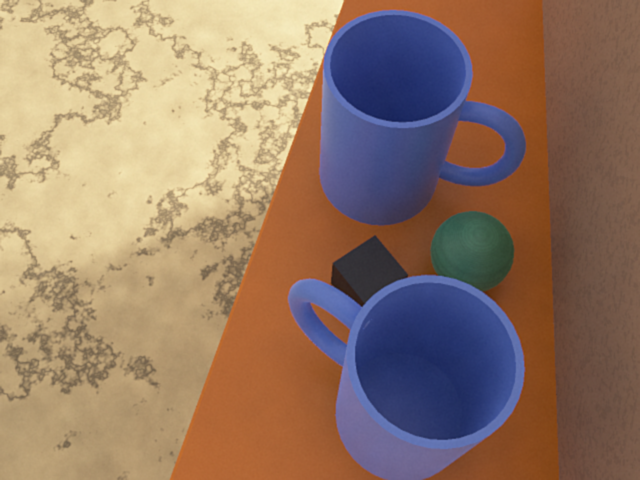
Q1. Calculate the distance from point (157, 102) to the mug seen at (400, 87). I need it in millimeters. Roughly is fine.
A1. 1161

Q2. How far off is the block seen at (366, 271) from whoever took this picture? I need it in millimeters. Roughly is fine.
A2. 344

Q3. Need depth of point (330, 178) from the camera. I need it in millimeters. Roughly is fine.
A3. 371

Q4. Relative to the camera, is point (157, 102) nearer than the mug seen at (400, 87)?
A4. no

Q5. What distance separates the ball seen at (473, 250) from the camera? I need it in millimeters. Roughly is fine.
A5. 336

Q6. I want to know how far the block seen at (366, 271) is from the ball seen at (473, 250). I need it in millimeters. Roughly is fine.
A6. 54

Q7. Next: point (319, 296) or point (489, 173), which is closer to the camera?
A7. point (319, 296)

